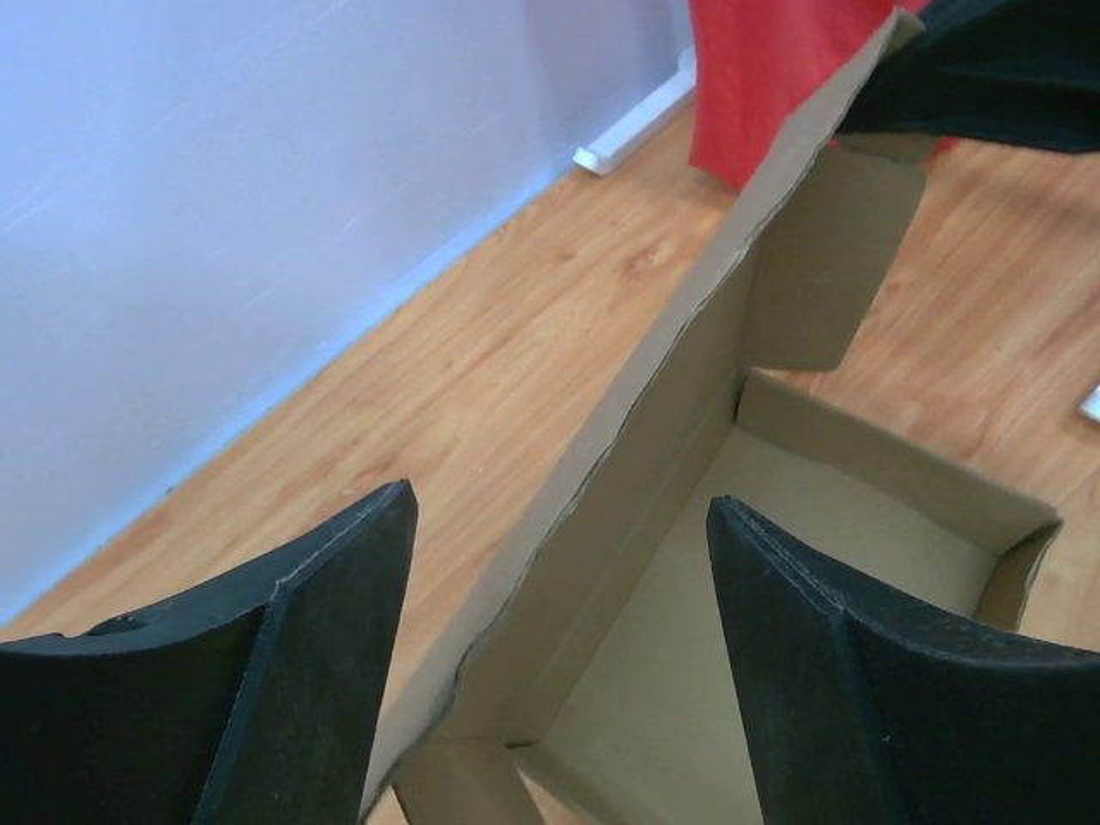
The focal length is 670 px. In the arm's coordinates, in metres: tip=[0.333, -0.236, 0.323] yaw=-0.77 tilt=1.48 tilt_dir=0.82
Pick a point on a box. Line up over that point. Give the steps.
Box: at (578, 678)
Spot straight below the gripper: (692, 736)
Error right in the picture ≈ -0.067 m
Error up in the picture ≈ 0.034 m
Picture right, in the arm's axes = (cos(yaw), sin(yaw)) = (cos(-0.77), sin(-0.77)) = (0.718, -0.696)
Picture up, in the arm's axes = (-sin(yaw), cos(yaw)) = (0.696, 0.718)
Move = error right · picture right + error up · picture up = -0.067 · (0.718, -0.696) + 0.034 · (0.696, 0.718) = (-0.024, 0.071) m
New position = tip + move = (0.333, -0.236) + (-0.024, 0.071) = (0.309, -0.165) m
Length of the move = √((-0.024)² + 0.071²) = 0.075 m
Lined up already (within 0.02 m)? 0.075 ≥ 0.02, so no
